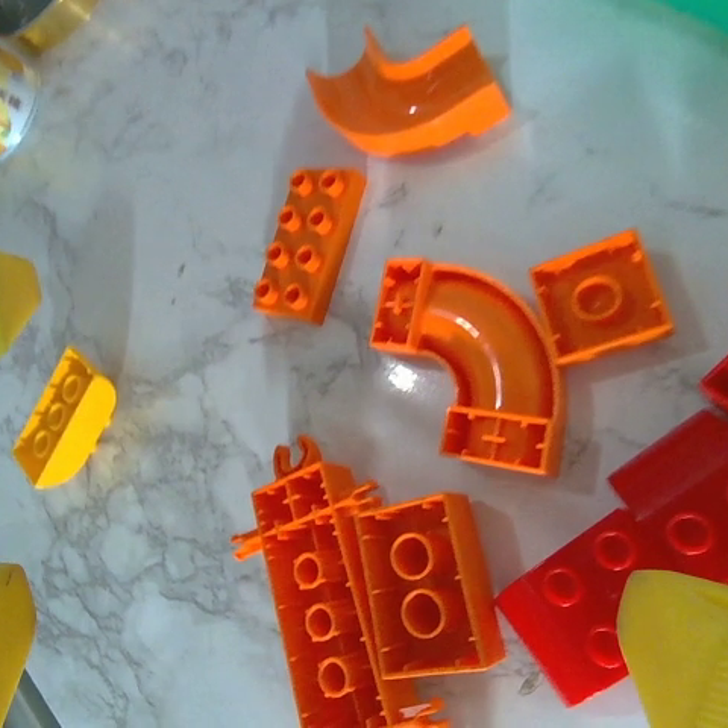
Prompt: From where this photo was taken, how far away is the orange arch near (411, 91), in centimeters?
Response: It's roughly 22.5 cm from the lens.

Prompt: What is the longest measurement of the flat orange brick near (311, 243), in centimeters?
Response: It comes to about 6.2 cm.

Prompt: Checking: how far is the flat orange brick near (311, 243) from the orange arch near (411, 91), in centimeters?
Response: Close to 6.8 cm.

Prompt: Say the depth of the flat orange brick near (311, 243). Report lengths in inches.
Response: Close to 9.4 in.

